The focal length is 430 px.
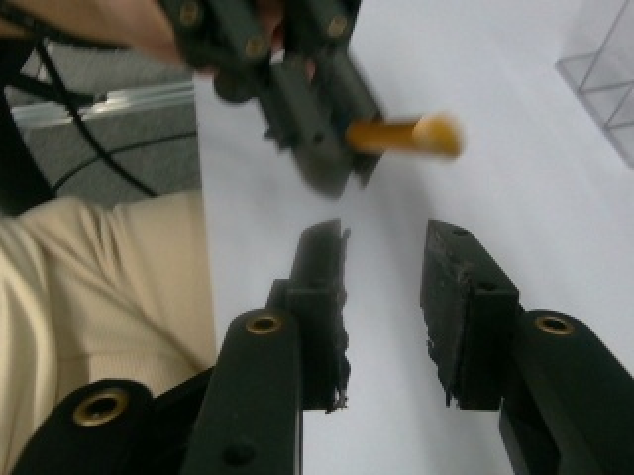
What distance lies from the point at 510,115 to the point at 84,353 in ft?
1.195

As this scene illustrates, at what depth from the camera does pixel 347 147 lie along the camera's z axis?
4.81 inches

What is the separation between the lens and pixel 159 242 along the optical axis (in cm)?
36.4

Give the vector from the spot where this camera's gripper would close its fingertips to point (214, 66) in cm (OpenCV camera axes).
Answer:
(-4.7, -6.1, 2.8)

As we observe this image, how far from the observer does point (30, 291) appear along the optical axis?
11.52 inches

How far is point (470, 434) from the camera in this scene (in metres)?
0.226

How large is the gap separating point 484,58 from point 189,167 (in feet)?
3.185

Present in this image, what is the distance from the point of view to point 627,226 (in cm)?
27.6

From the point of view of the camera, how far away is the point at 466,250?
0.277 feet

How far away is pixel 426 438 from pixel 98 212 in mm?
323

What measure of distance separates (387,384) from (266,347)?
0.195 meters

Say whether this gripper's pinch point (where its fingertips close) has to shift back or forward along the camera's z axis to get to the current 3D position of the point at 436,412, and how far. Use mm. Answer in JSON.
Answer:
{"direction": "forward", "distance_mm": 121}

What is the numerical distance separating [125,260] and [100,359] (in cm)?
8.1

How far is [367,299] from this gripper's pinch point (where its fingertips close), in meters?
0.163

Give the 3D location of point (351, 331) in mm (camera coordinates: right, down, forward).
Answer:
(21, 57, 261)

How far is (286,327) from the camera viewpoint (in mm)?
71

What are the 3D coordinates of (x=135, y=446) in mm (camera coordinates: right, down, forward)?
(-22, 26, 55)

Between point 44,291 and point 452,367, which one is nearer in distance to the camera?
point 452,367

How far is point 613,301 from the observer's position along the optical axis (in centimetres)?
25.2

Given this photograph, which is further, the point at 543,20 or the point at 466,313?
the point at 543,20

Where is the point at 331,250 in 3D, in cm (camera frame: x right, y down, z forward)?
(0.3, 0.3, 9.0)

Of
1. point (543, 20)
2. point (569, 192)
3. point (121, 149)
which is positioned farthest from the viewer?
point (121, 149)

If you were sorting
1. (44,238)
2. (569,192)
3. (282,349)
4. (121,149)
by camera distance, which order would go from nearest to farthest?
1. (282,349)
2. (569,192)
3. (44,238)
4. (121,149)

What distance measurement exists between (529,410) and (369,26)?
1.356ft

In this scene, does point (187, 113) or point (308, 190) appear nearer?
point (308, 190)

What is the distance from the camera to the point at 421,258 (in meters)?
0.280

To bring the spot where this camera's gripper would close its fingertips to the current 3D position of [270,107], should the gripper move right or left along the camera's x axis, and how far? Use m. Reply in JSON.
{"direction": "left", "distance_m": 0.029}
